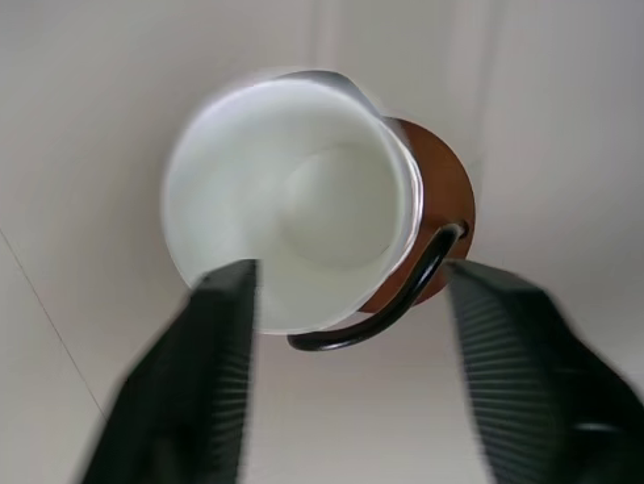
Input: How far is the point at (333,4) from me, looking through this camera? Don't use digits.
Output: twenty-nine centimetres
Input: At what distance from the camera does the point at (272,188) appear? Don't use digits.
Output: twenty-six centimetres
Input: Distance of the point at (506,224) from camera < 10 centimetres? Reply YES or NO.
Output: NO
Input: Where along the depth axis is the point at (301,203), counting from the camera? Don't use digits.
Output: twenty-six centimetres
